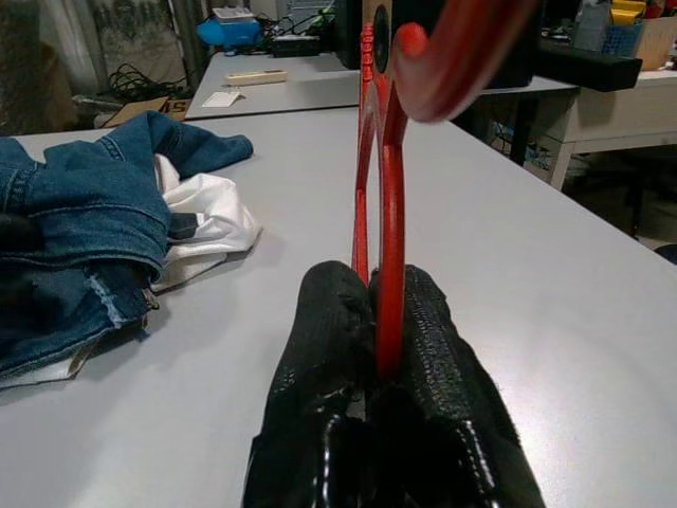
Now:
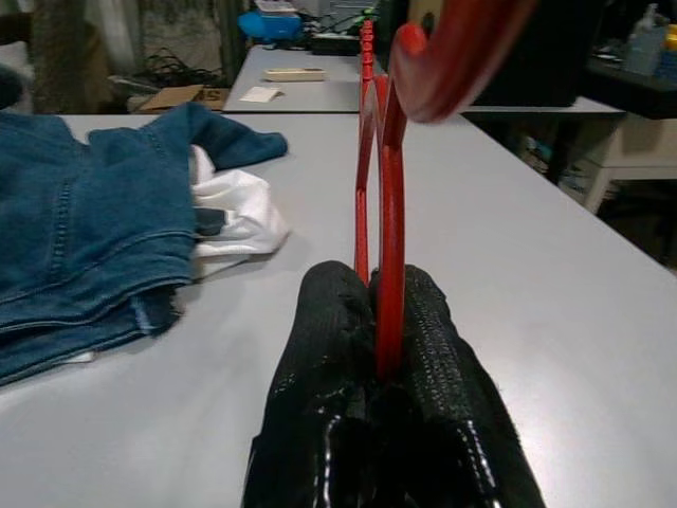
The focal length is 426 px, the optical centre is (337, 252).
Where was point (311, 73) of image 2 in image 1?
[272, 75]
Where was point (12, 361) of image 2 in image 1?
out of view
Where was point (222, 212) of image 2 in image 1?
[193, 215]
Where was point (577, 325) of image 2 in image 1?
[535, 287]
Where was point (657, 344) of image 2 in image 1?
[608, 297]
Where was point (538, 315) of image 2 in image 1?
[499, 282]
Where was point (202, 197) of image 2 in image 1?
[170, 205]
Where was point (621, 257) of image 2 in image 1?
[576, 222]
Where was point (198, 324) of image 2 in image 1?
[173, 322]
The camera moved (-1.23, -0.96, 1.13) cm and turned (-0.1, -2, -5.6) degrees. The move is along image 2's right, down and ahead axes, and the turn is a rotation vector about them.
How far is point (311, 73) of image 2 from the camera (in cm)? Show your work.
In image 1: (272, 75)
Lens distortion: small
Without the rotation = (272, 75) rotated by (0.1, 2, 5.6) degrees = (305, 70)
Shift in x = 305 − 311 = -6 px, too small to triangulate
Estimated depth ≈ 88.8 cm
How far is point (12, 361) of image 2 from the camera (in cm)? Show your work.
In image 1: out of view, so can't triangulate
Estimated depth ≈ 21.3 cm
